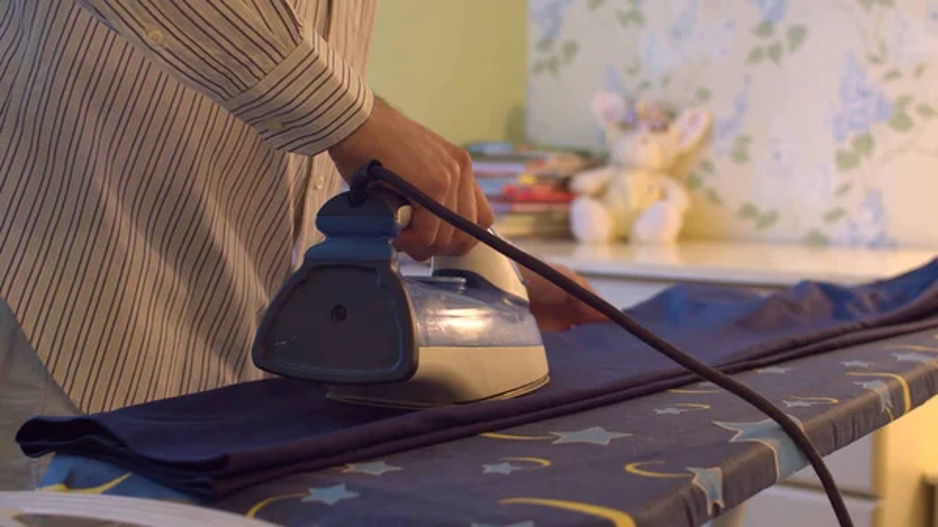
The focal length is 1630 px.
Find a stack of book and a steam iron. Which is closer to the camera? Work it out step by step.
Stack of book: at (527, 186), depth ≈ 276.5 cm
Steam iron: at (399, 316), depth ≈ 107.0 cm
Comparison: 107.0 < 276.5
Closer to the camera: steam iron
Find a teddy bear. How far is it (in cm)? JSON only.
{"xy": [637, 174], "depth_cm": 280.3}
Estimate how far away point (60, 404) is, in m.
1.258
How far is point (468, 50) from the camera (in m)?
2.919
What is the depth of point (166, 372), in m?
1.326
